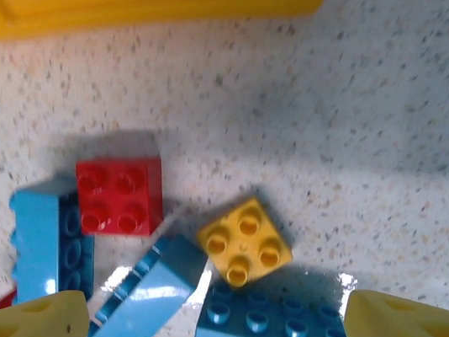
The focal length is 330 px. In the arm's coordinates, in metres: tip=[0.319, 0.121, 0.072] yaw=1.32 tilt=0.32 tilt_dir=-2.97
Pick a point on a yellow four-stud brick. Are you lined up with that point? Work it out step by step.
Yellow four-stud brick: pixel (244, 241)
Spot straight below the gripper: (230, 243)
Gap right in the picture ~ 0.006 m
Gap up in the picture ~ 0.001 m
Picture right, in the arm's axes = (cos(yaw), sin(yaw)) = (cos(1.32), sin(1.32)) = (0.248, 0.969)
Picture up, in the arm's axes = (-sin(yaw), cos(yaw)) = (-0.969, 0.248)
Move = gap right * picture right + gap up * picture up = 0.006 * (0.248, 0.969) + 0.001 * (-0.969, 0.248) = (0.001, 0.006) m
Goal = tip + move = (0.319, 0.121) + (0.001, 0.006) = (0.320, 0.127) m
Length of the move = sqrt(0.001**2 + 0.006**2) = 0.006 m
Lined up (within 0.02 m)? 0.006 < 0.02, so yes
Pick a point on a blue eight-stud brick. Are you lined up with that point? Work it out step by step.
Blue eight-stud brick: pixel (277, 333)
Spot straight below the gripper: (230, 243)
Gap right in the picture ~ 0.020 m
Gap up in the picture ~ -0.033 m
Picture right, in the arm's axes = (cos(yaw), sin(yaw)) = (cos(1.32), sin(1.32)) = (0.248, 0.969)
Picture up, in the arm's axes = (-sin(yaw), cos(yaw)) = (-0.969, 0.248)
Move = gap right * picture right + gap up * picture up = 0.020 * (0.248, 0.969) + (-0.033) * (-0.969, 0.248) = (0.037, 0.011) m
Goal = tip + move = (0.319, 0.121) + (0.037, 0.011) = (0.356, 0.132) m
Length of the move = sqrt(0.037**2 + 0.011**2) = 0.039 m
Lined up (within 0.02 m)? 0.039 >= 0.02, so no
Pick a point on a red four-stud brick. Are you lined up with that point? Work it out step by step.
Red four-stud brick: pixel (118, 196)
Spot straight below the gripper: (230, 243)
Gap right in the picture ~ -0.045 m
Gap up in the picture ~ 0.023 m
Picture right, in the arm's axes = (cos(yaw), sin(yaw)) = (cos(1.32), sin(1.32)) = (0.248, 0.969)
Picture up, in the arm's axes = (-sin(yaw), cos(yaw)) = (-0.969, 0.248)
Move = gap right * picture right + gap up * picture up = -0.045 * (0.248, 0.969) + 0.023 * (-0.969, 0.248) = (-0.033, -0.038) m
Goal = tip + move = (0.319, 0.121) + (-0.033, -0.038) = (0.286, 0.083) m
Length of the move = sqrt((-0.033)**2 + (-0.038)**2) = 0.050 m
Lined up (within 0.02 m)? 0.050 >= 0.02, so no
